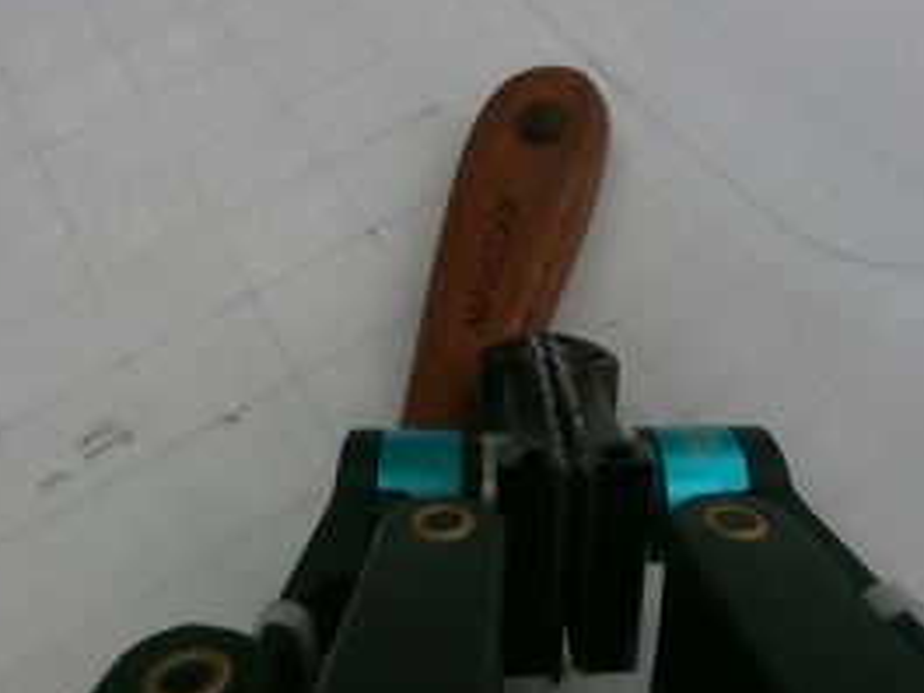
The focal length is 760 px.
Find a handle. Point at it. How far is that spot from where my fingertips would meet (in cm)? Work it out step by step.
Where the fingertips would meet: pixel (521, 418), depth ≈ 11.2 cm
Handle: pixel (502, 239), depth ≈ 11.6 cm
Ahead = object depth − fingertip depth = 11.6 − 11.2 = 0.4 cm
Right of the fingertips ≈ -0.3 cm
Down from the fingertips ≈ -2.7 cm
Straight-line distance = √(ahead² + right² + down²) = √(0.4² + (-0.3)² + (-2.7)²) = 2.7 cm
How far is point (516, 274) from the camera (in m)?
0.109
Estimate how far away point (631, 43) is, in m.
0.148
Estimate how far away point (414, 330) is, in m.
0.122
